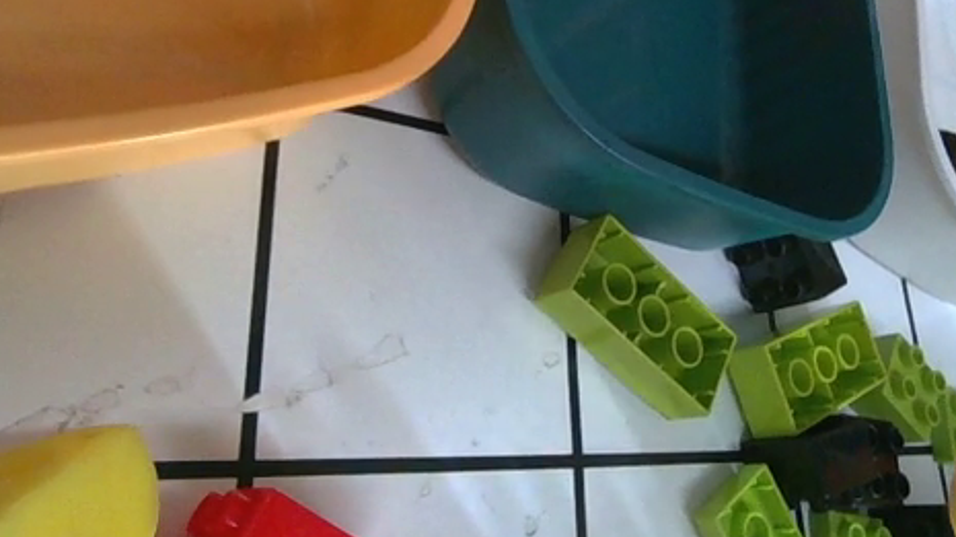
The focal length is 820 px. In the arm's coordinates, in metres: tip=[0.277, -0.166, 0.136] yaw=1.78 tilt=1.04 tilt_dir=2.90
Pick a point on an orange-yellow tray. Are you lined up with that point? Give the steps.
Orange-yellow tray: pixel (194, 114)
Where the gripper would land, going straight down: (265, 495)
Offset right in the picture: about -0.034 m
Offset up in the picture: about 0.060 m
Picture right, in the arm's axes = (cos(yaw), sin(yaw)) = (cos(1.78), sin(1.78)) = (-0.208, 0.978)
Picture up, in the arm's axes = (-sin(yaw), cos(yaw)) = (-0.978, -0.208)
Move = offset right * picture right + offset up * picture up = -0.034 * (-0.208, 0.978) + 0.060 * (-0.978, -0.208) = (-0.052, -0.046) m
Target = tip + move = (0.277, -0.166) + (-0.052, -0.046) = (0.225, -0.212) m
Length of the move = sqrt((-0.052)^2 + (-0.046)^2) = 0.069 m
Lined up (within 0.02 m)? 0.069 >= 0.02, so no
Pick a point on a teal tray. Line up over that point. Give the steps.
Teal tray: pixel (708, 186)
Where the gripper would land, going straight down: (265, 495)
Offset right in the picture: about 0.097 m
Offset up in the picture: about 0.078 m
Picture right, in the arm's axes = (cos(yaw), sin(yaw)) = (cos(1.78), sin(1.78)) = (-0.208, 0.978)
Picture up, in the arm's axes = (-sin(yaw), cos(yaw)) = (-0.978, -0.208)
Move = offset right * picture right + offset up * picture up = 0.097 * (-0.208, 0.978) + 0.078 * (-0.978, -0.208) = (-0.096, 0.079) m
Target = tip + move = (0.277, -0.166) + (-0.096, 0.079) = (0.181, -0.087) m
Length of the move = sqrt((-0.096)^2 + 0.079^2) = 0.124 m
Lined up before the move (within 0.02 m)? 0.124 >= 0.02, so no
